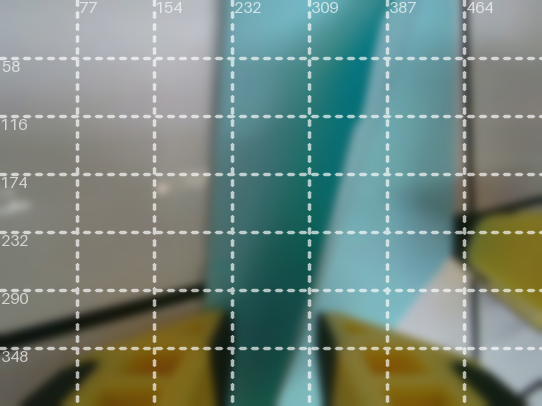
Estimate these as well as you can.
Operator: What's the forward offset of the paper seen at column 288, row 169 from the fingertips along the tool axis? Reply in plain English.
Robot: The forward offset of the paper seen at column 288, row 169 from the gripper's fingertips along the approach axis is 2.3 cm.
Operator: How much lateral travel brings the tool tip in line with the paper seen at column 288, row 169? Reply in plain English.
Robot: The TCP must translate sideways to align with the paper seen at column 288, row 169, by 0.4 cm right.
